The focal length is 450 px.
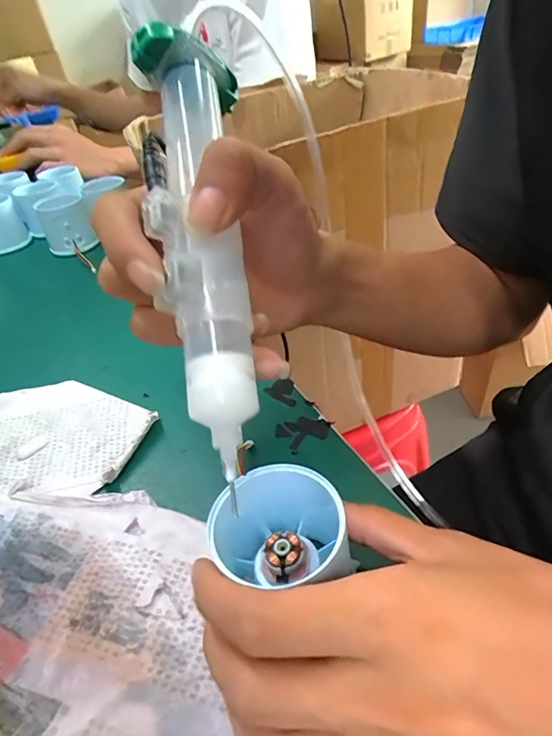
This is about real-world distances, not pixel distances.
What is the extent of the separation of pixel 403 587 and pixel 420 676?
23 mm

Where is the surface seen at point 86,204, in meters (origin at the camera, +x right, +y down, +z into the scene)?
(-0.213, -0.183, 0.503)

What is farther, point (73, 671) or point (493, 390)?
point (493, 390)

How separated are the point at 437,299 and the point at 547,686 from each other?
0.759ft

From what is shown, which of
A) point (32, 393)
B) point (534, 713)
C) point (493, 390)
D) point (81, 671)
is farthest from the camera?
point (493, 390)

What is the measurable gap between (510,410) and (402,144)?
26.1 centimetres

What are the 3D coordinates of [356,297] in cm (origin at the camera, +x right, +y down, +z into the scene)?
(4.8, -4.2, 26.5)

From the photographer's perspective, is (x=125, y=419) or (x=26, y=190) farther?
(x=26, y=190)

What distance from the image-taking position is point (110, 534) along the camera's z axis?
0.223 meters

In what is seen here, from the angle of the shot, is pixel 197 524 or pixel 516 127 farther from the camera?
pixel 516 127

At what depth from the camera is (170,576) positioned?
0.203 meters

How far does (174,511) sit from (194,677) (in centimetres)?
7.6

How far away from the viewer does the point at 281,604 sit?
0.135m

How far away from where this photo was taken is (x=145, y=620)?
0.190 metres

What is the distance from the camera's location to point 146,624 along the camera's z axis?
18.9 centimetres

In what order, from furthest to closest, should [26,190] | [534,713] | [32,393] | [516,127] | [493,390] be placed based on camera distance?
[493,390], [26,190], [32,393], [516,127], [534,713]

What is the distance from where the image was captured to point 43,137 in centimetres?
65.5

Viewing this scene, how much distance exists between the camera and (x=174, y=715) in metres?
0.163

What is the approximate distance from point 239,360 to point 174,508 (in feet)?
0.371

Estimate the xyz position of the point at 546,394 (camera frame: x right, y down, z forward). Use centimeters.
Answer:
(20.2, 2.0, 33.6)

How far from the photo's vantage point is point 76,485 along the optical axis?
254 millimetres

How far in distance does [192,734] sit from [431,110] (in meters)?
0.469

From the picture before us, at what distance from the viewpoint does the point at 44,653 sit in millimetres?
184
